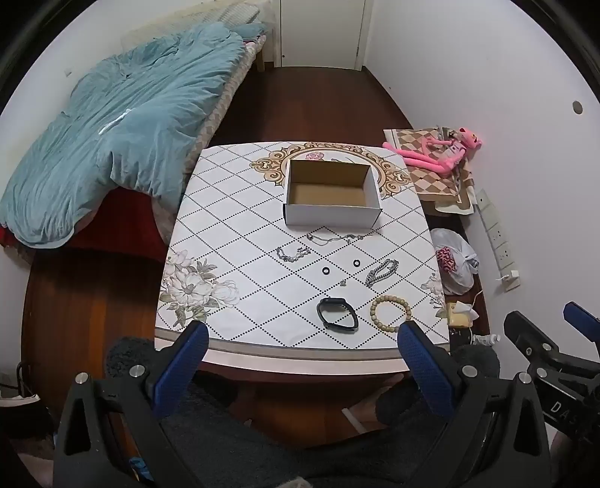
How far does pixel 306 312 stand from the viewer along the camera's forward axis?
38.4cm

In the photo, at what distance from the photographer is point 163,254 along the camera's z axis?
629 mm

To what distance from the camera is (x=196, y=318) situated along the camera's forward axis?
0.371 meters

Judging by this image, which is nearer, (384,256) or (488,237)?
(384,256)

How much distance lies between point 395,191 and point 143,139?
0.615 m

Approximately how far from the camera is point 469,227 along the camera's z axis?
858mm

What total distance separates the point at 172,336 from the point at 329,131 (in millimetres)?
1371

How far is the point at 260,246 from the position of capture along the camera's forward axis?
43.4cm

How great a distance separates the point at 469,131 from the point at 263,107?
4.435 feet

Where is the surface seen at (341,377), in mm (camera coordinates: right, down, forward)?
(67, 207, 347)

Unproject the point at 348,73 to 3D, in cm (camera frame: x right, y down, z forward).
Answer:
(48.8, -189.4, 180.7)

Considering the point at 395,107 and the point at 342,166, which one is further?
the point at 395,107

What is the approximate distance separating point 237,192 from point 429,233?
440 millimetres

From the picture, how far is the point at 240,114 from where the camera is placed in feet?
4.483

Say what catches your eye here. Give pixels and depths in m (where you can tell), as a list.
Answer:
- blue quilt (113, 131)
- open box (332, 197): 0.486 m
- tabletop (233, 240): 0.437 m
- thin necklace (334, 237)
- thick silver chain (381, 273)
- small chain (290, 259)

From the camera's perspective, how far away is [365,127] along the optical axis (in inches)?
52.58

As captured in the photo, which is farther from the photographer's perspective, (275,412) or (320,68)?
(320,68)

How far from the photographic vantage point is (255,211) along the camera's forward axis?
46.8cm
